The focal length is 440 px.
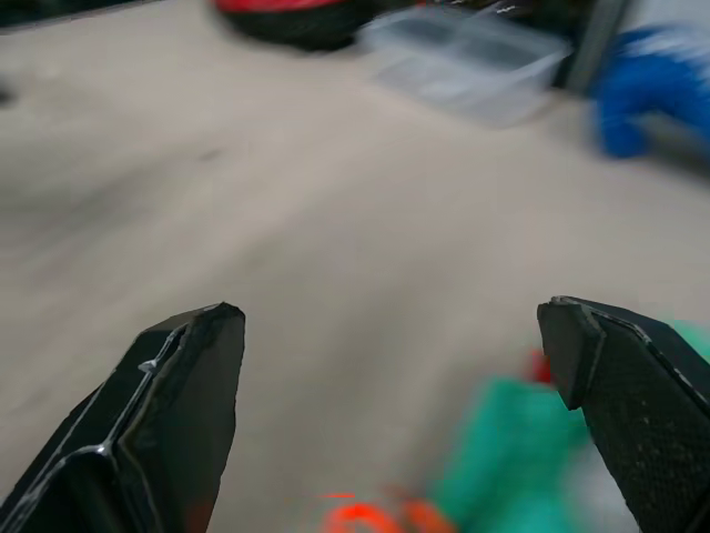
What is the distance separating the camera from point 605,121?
15.81 inches

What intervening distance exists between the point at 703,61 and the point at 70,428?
0.492 meters

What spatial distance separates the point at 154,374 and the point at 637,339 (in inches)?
3.05

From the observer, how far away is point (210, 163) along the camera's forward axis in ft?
1.257

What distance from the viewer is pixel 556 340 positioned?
9.3 centimetres

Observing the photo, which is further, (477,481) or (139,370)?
(477,481)

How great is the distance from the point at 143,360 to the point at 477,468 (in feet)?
0.479

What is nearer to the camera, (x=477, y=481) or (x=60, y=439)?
(x=60, y=439)

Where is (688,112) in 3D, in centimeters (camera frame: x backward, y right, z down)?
(-36.3, 28.4, -13.0)

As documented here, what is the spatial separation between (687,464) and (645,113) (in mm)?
425

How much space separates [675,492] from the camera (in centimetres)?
6.2

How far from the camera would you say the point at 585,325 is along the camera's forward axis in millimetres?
81

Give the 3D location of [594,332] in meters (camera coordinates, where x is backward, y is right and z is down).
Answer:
(-0.079, 0.044, 0.012)

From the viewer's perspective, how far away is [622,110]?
389 millimetres

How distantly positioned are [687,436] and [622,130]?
0.426m

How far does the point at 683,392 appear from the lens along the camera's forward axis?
0.203ft

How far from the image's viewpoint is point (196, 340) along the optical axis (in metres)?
0.074

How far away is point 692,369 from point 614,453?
0.071 feet

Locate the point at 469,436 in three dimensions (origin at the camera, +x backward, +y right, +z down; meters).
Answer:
(-0.176, 0.047, 0.070)

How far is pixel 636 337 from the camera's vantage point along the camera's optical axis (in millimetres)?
72
